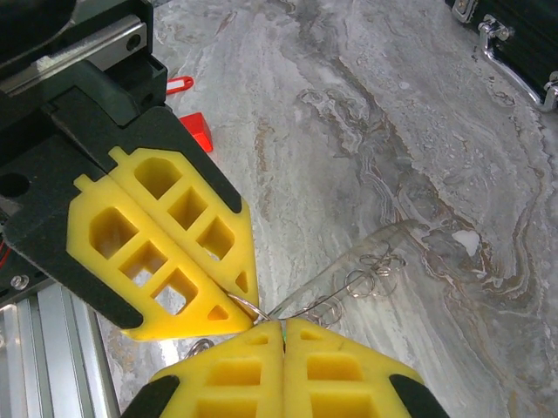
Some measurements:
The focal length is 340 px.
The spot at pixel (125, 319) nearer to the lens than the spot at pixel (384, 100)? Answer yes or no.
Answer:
yes
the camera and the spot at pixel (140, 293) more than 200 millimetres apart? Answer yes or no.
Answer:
no
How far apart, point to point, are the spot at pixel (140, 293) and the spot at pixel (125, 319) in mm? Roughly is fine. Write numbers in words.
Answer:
seven millimetres
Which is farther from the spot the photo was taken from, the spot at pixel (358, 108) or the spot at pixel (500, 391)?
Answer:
the spot at pixel (358, 108)
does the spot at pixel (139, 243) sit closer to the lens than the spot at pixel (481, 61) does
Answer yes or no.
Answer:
yes
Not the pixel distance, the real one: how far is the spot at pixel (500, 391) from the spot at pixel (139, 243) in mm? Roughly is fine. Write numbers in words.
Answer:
two hundred forty-five millimetres
